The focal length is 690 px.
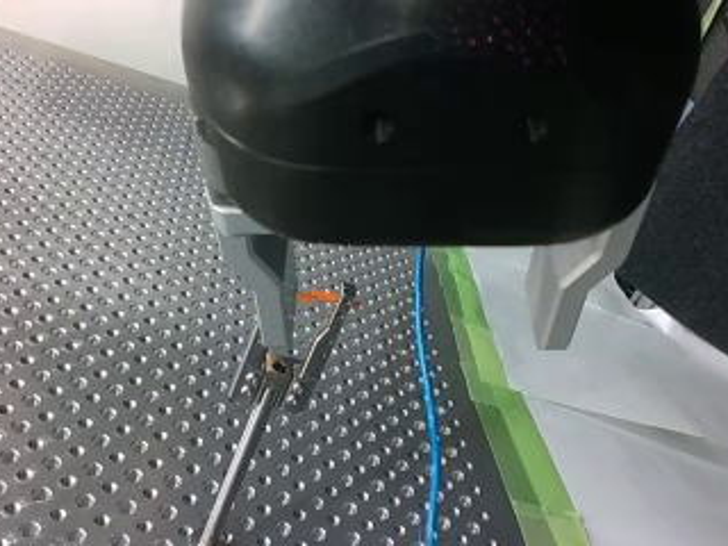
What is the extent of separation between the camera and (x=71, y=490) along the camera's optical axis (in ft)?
1.11

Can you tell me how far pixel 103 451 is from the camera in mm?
363

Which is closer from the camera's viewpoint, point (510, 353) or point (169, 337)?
point (169, 337)

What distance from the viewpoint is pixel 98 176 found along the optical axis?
0.60 m

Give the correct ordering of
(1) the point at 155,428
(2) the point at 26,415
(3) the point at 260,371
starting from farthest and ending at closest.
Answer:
(1) the point at 155,428, (2) the point at 26,415, (3) the point at 260,371

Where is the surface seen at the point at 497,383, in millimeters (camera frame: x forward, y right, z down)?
(556, 108, 89)

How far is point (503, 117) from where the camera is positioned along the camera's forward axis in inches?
3.12

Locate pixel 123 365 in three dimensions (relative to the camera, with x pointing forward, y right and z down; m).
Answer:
(0.422, -0.147, 0.056)

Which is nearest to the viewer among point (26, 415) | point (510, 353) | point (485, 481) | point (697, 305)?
point (26, 415)

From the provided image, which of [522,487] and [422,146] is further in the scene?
[522,487]

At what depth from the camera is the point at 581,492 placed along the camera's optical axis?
480mm

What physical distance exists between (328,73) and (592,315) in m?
0.76

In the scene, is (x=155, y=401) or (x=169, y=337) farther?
(x=169, y=337)

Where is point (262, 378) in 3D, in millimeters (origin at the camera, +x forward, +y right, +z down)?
(275, -40, 42)

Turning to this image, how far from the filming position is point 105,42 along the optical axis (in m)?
0.85

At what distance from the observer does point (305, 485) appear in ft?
1.29

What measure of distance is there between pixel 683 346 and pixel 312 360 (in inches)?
26.16

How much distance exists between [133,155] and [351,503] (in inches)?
16.19

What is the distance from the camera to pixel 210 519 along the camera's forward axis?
0.32m

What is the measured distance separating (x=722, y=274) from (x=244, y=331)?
600 mm

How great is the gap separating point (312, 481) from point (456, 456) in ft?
0.36

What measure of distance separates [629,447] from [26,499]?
440 millimetres

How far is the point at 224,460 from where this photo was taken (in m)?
0.39
